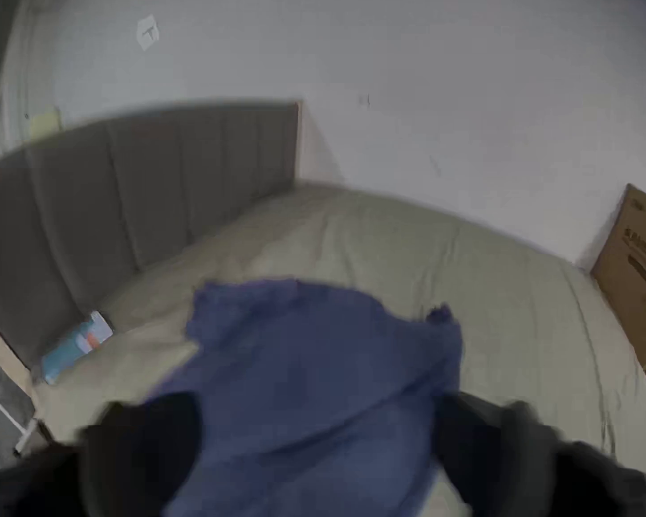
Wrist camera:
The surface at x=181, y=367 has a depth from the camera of 29.7 cm.
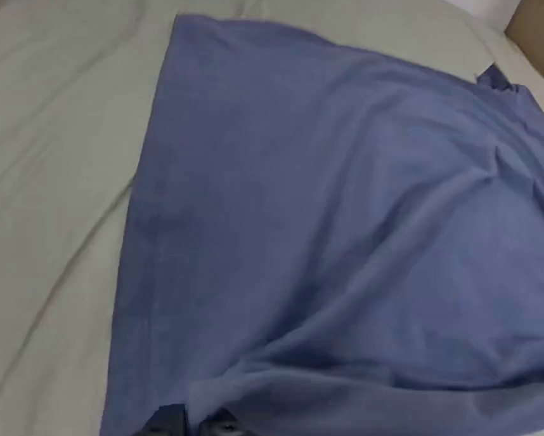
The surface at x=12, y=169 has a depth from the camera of 20.5 cm.
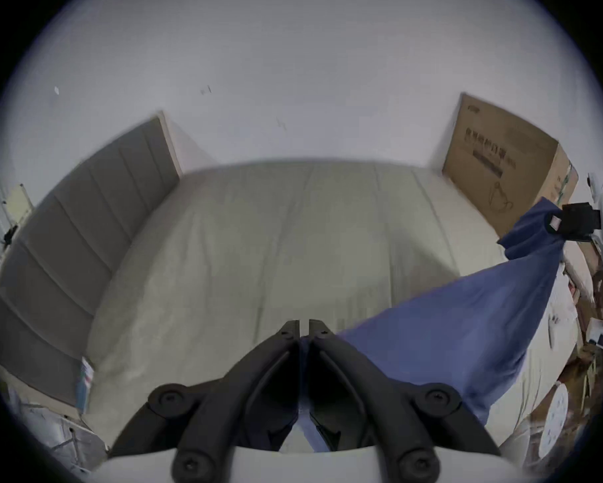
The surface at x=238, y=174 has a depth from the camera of 79.1 cm.
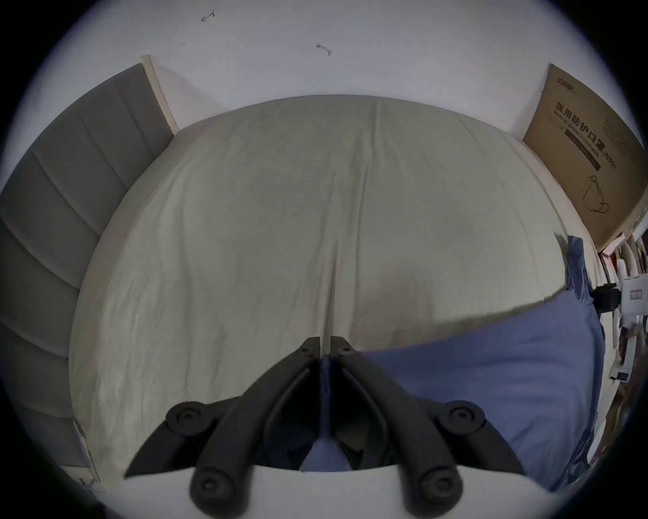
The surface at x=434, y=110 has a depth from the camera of 42.8 cm.
